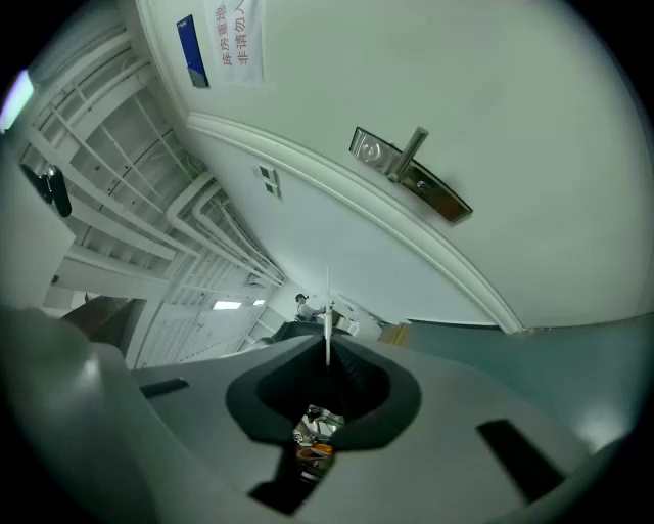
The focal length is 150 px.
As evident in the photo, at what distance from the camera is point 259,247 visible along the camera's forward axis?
9.049ft

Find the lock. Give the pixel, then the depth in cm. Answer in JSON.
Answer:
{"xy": [408, 173], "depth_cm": 30.1}

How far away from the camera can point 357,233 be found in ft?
2.196

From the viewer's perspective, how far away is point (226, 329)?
3.103 m

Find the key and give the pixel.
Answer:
[327, 311]

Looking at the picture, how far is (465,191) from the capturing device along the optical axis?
10.05 inches

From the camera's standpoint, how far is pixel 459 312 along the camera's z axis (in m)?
0.702

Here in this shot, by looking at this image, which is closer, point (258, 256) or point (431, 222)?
point (431, 222)

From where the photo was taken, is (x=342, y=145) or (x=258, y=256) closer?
(x=342, y=145)

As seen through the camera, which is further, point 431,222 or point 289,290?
point 289,290

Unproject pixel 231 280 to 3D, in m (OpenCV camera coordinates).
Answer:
(-1.902, 0.387, 2.711)

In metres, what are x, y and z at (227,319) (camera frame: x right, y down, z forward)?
(-2.294, 1.325, 3.002)

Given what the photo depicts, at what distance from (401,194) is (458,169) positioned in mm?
159

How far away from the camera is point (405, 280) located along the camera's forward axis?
2.588 ft

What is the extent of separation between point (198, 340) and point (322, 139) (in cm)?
345.9

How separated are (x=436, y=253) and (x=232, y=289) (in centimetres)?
341.7

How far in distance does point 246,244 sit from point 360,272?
5.642 ft

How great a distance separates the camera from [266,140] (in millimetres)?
428

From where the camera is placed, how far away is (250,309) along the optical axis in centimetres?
409.5
